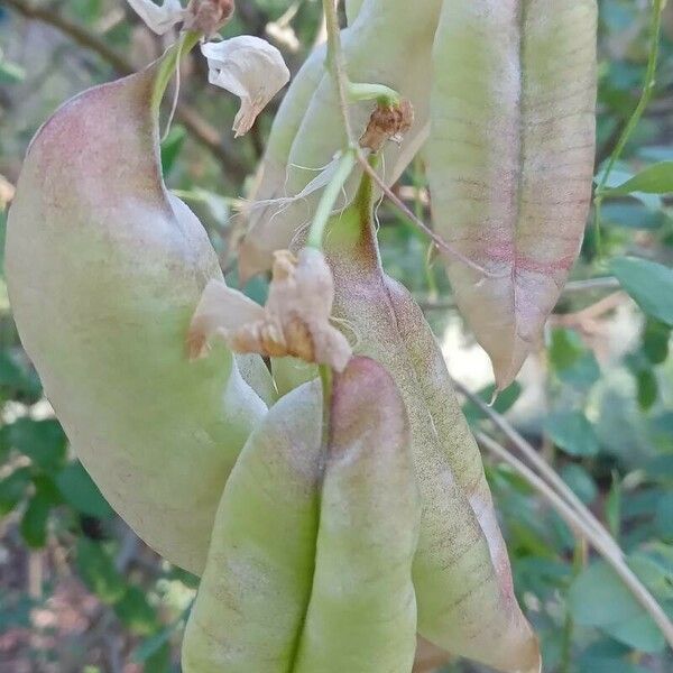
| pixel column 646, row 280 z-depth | 0.234 metres |
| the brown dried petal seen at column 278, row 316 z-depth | 0.157 metres |
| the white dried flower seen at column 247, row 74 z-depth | 0.182 metres |
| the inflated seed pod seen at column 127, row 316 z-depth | 0.168 metres |
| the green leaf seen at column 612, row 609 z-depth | 0.248 metres |
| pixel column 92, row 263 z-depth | 0.167 metres |
